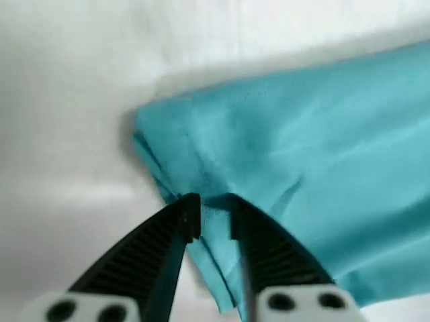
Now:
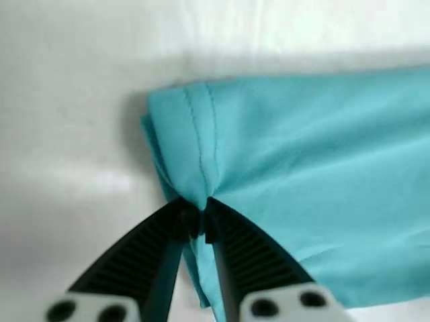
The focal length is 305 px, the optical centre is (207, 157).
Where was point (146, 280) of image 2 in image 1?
on the gripper
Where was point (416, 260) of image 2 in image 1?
out of view
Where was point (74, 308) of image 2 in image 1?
on the gripper
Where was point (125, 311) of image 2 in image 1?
on the gripper
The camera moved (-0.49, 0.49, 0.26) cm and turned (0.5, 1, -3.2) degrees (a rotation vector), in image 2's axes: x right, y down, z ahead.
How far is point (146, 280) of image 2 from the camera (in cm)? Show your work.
Match in image 1: it moves with the camera, so can't triangulate
Depth ≈ 8.6 cm
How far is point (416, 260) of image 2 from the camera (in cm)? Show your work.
Match in image 1: out of view, so can't triangulate
Depth ≈ 18.1 cm
